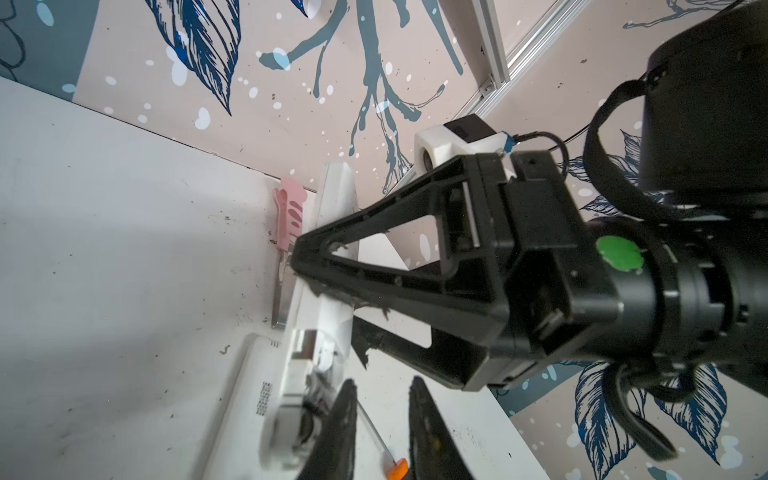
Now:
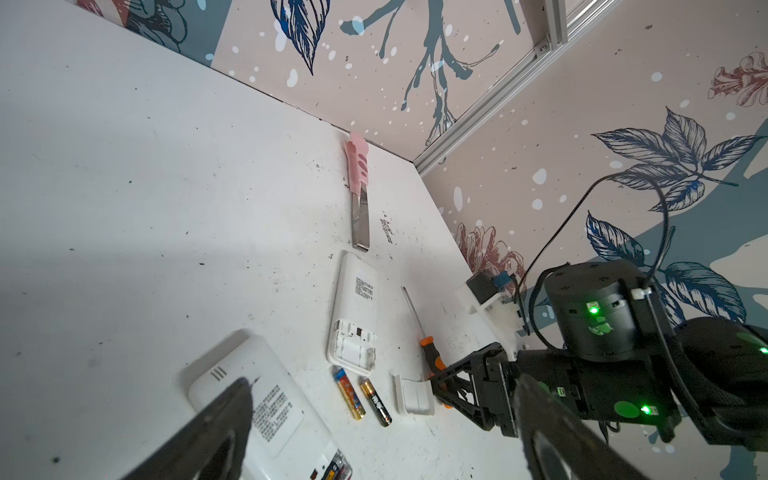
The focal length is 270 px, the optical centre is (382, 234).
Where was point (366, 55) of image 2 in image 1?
[297, 94]
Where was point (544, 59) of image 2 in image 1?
[491, 98]
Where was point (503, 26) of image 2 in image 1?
[445, 66]
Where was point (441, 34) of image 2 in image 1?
[382, 72]
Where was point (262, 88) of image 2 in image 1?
[159, 130]
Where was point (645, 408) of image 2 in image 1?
moved
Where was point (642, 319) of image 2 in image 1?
moved
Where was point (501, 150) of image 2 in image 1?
hidden
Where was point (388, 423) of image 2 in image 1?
out of view
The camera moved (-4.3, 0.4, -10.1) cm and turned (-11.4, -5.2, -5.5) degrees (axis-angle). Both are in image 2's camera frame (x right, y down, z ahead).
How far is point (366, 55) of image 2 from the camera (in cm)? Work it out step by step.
Match in image 1: (297, 94)
Lens distortion: small, but non-square pixels can throw off triangulation
Estimated depth ~ 48.1 cm
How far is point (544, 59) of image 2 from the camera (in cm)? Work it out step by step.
Match in image 1: (491, 98)
Lens distortion: small, but non-square pixels can throw off triangulation
Estimated depth ~ 62.7 cm
